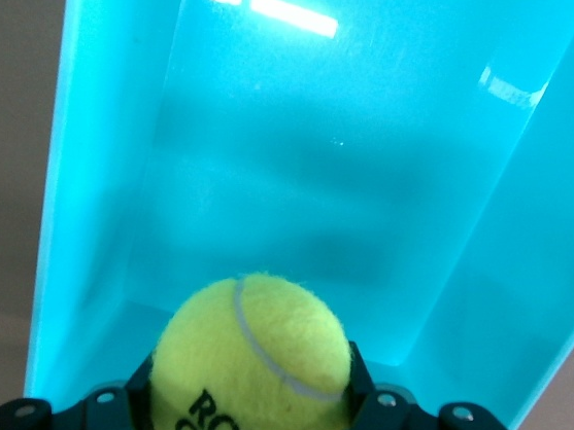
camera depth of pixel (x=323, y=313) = 12.7 cm
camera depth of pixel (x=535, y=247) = 22.0 cm
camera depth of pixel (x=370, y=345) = 30.9 cm
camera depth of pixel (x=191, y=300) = 12.8 cm
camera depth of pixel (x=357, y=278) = 28.8 cm
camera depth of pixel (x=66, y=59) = 13.7 cm
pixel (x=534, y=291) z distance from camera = 21.2 cm
